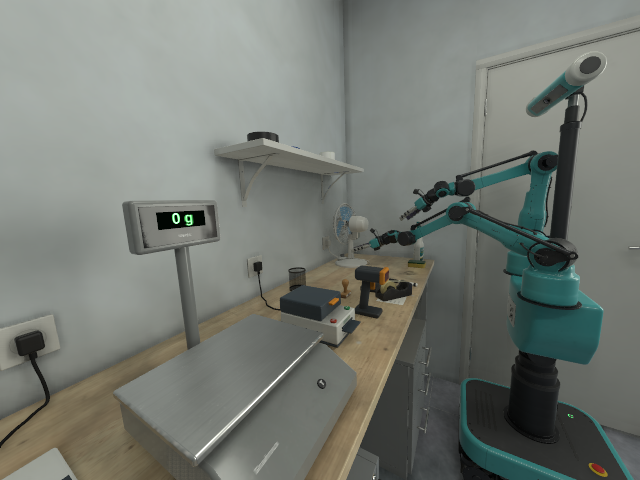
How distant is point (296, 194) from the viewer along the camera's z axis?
1307mm

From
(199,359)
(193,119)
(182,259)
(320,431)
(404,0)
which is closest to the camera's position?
(320,431)

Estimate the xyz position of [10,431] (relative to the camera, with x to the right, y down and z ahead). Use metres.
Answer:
(-0.583, 0.360, 0.449)

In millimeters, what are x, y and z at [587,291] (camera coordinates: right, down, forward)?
(1428, 275, 1275)

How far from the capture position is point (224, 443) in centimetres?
32.4

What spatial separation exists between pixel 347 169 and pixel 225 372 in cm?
117.1

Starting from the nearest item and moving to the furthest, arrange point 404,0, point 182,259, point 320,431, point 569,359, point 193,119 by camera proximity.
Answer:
point 320,431 → point 182,259 → point 193,119 → point 569,359 → point 404,0

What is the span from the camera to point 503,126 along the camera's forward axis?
134.7cm

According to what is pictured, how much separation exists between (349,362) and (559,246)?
0.803 m

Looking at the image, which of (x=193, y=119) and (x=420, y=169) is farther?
(x=420, y=169)

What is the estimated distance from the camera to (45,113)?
0.513m

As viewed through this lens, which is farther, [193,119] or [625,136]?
[625,136]

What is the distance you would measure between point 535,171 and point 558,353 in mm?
761

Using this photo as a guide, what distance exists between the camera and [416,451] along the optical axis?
4.040 feet

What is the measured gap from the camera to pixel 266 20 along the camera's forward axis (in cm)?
105.8

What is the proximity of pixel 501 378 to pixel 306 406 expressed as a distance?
175.0cm

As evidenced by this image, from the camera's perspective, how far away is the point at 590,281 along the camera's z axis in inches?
49.74

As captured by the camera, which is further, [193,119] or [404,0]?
[404,0]

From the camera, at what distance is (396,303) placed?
0.944 metres

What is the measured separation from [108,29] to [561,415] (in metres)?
2.231

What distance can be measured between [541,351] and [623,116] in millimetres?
1182

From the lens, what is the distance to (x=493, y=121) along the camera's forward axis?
1366 millimetres

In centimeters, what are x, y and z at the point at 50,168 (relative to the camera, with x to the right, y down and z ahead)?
(-59.0, -15.6, 52.2)
